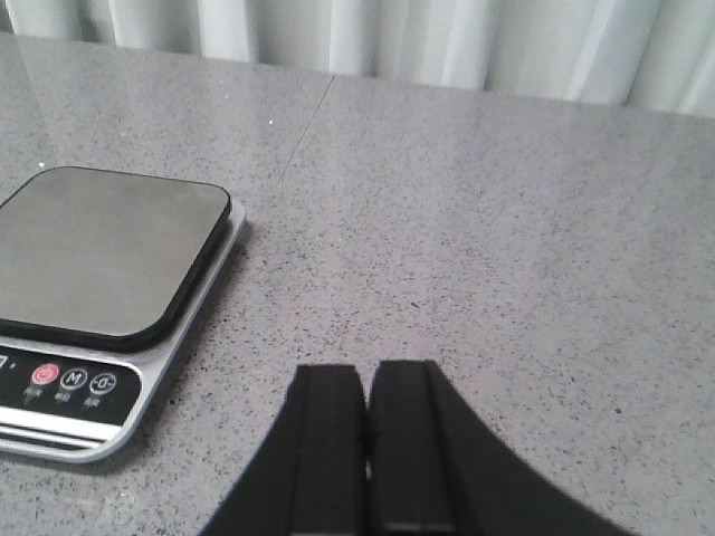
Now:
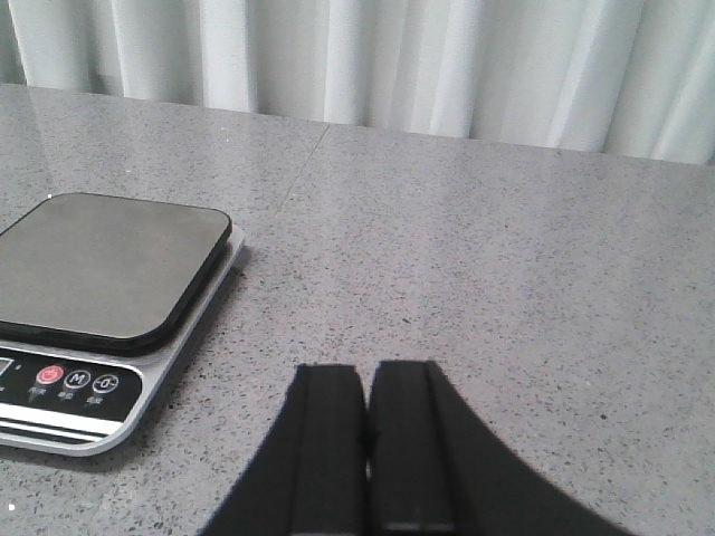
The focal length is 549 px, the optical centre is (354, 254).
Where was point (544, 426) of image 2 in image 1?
[556, 421]
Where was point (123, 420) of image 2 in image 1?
[122, 423]
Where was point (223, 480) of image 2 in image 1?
[227, 483]
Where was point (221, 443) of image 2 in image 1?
[224, 443]
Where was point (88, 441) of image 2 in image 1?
[87, 448]
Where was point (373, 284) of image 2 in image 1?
[380, 263]
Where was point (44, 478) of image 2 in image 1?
[44, 481]
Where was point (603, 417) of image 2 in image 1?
[618, 411]
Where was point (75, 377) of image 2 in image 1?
[71, 377]
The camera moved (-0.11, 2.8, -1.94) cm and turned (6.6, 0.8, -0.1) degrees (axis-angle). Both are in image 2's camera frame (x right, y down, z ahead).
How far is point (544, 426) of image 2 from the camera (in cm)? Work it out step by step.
Same point in image 1: (556, 421)
Lens distortion: small
Without the rotation = (556, 421) rotated by (-6.6, -0.8, 0.1) degrees = (555, 492)
Shift in y = 492 - 426 = 66 px
Pixels from centre = 492 - 254 = 238 px
Depth = (focal length · move down - pixels from centre · move ahead) / shift = (549 · 2.8 - 238 · (-1.94)) / 66 = (1537.2 - (-461.72)) / 66 = 1998.92 / 66 = 30.3 cm
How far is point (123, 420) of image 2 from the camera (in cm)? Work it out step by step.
Same point in image 1: (122, 423)
Lens distortion: small
Without the rotation = (122, 423) rotated by (-6.6, -0.8, 0.1) degrees = (102, 496)
Shift in y = 496 - 420 = 76 px
Pixels from centre = 496 - 254 = 242 px
Depth = (focal length · move down - pixels from centre · move ahead) / shift = (549 · 2.8 - 242 · (-1.94)) / 76 = (1537.2 - (-469.48)) / 76 = 2006.68 / 76 = 26.4 cm
